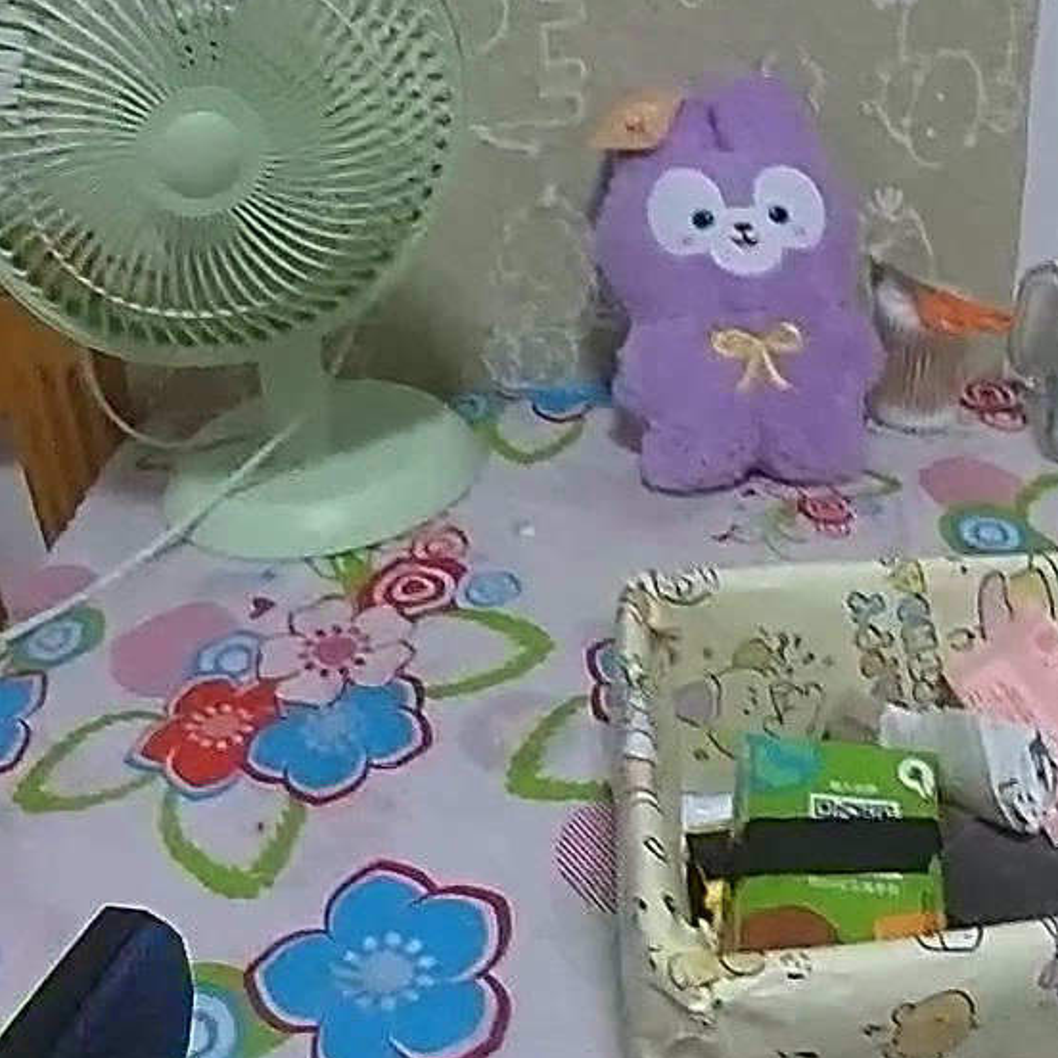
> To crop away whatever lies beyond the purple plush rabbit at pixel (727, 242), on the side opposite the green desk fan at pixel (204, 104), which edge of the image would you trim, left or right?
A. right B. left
A
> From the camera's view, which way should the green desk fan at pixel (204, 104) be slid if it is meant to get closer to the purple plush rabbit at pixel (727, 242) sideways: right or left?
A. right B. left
A
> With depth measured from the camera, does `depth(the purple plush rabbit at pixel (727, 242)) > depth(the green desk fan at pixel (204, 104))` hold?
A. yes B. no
A
